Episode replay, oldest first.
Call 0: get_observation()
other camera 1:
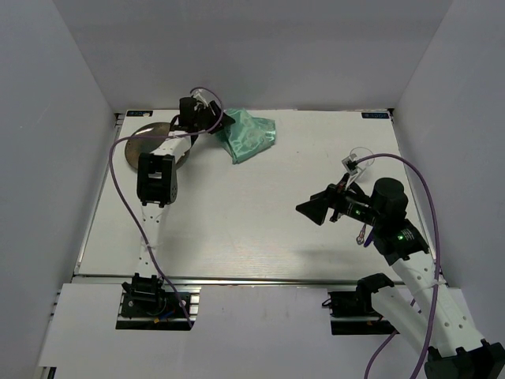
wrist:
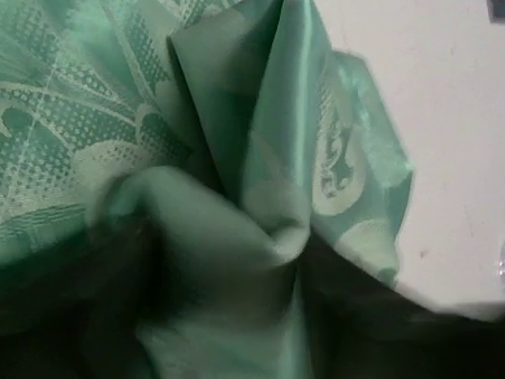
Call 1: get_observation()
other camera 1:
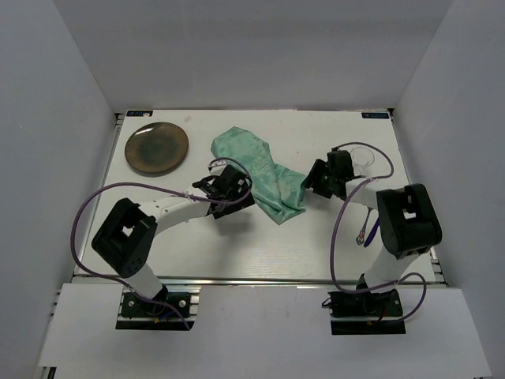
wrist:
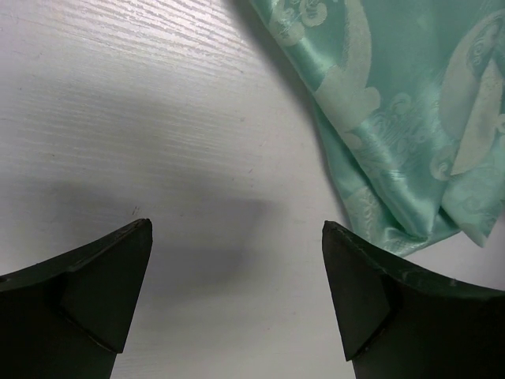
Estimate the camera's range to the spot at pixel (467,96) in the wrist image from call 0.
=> The estimated depth of the spot at pixel (467,96) in the wrist image from call 0 from the camera is 48.1 cm.
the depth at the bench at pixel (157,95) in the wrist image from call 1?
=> The estimated depth of the bench at pixel (157,95) in the wrist image from call 1 from the camera is 15.2 cm.
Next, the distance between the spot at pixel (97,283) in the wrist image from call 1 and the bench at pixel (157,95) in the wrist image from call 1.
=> As the crow flies, the spot at pixel (97,283) in the wrist image from call 1 to the bench at pixel (157,95) in the wrist image from call 1 is 9.4 cm.
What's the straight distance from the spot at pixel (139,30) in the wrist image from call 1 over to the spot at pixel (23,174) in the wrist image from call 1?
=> The segment joining the spot at pixel (139,30) in the wrist image from call 1 and the spot at pixel (23,174) in the wrist image from call 1 has a length of 8.7 cm.
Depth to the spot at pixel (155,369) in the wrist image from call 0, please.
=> The photo places the spot at pixel (155,369) in the wrist image from call 0 at a depth of 13.3 cm.
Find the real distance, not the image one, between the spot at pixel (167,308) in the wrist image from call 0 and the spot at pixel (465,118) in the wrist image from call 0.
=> The spot at pixel (167,308) in the wrist image from call 0 and the spot at pixel (465,118) in the wrist image from call 0 are 41.5 cm apart.
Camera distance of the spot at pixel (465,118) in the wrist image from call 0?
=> The photo places the spot at pixel (465,118) in the wrist image from call 0 at a depth of 47.0 cm.
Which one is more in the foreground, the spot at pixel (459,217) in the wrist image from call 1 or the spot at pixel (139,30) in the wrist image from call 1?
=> Looking at the spot at pixel (459,217) in the wrist image from call 1 and the spot at pixel (139,30) in the wrist image from call 1, what sits nearer the lens is the spot at pixel (139,30) in the wrist image from call 1.
